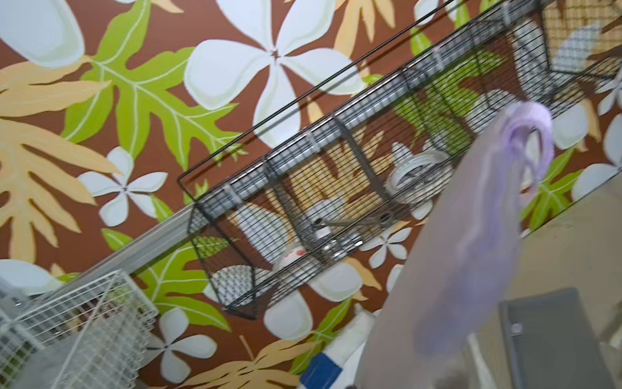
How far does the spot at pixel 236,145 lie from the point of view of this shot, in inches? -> 19.7 inches
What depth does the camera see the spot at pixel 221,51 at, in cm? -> 45.9 centimeters
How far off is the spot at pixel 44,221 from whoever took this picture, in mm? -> 500 millimeters
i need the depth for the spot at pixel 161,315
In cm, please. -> 57.6 centimeters
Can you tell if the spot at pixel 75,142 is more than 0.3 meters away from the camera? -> yes
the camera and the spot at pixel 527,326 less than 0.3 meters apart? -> no
